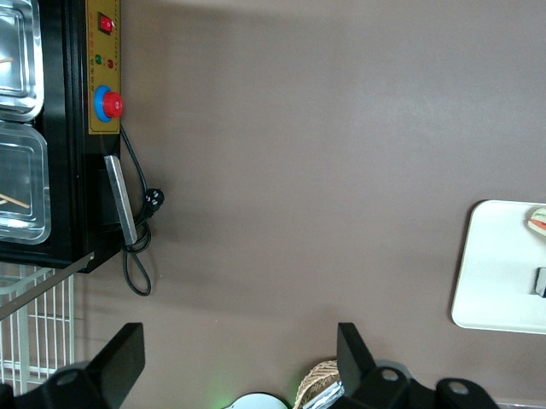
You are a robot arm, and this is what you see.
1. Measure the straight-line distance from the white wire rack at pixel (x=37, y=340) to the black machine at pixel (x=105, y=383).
roughly 77.6 cm
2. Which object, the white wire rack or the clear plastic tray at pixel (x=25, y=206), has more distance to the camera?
the white wire rack
